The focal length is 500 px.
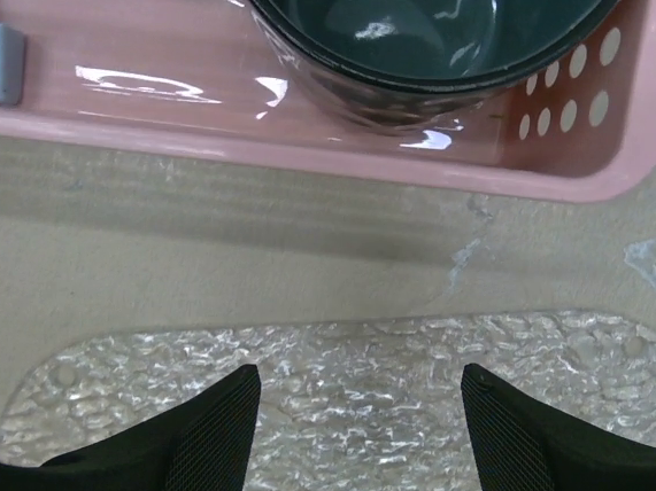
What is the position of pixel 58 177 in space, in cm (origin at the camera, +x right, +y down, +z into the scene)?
(-10.3, -2.6, 20.0)

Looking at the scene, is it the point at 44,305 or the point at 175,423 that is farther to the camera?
the point at 44,305

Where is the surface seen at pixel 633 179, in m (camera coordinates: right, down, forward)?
(0.067, -0.015, 0.104)

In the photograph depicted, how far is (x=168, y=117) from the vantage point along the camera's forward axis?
19.2 centimetres

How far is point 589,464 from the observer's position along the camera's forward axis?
64 millimetres

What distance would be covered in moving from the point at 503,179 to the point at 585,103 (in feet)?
0.128

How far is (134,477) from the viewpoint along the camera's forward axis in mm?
68

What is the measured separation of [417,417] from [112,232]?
0.142m

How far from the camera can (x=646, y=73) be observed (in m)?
0.101

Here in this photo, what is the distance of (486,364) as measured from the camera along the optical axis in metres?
0.197

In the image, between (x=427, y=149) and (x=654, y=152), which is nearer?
(x=654, y=152)

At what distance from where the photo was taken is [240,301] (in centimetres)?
20.1

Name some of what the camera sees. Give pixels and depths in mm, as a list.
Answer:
- basket (608,140): 109 mm
- dark green mug (425,26): 179 mm

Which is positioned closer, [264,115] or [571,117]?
[571,117]

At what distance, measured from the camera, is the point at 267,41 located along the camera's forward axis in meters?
0.186

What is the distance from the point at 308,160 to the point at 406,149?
8.7 cm

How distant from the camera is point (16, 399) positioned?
8.37 inches

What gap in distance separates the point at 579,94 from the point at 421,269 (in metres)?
0.089
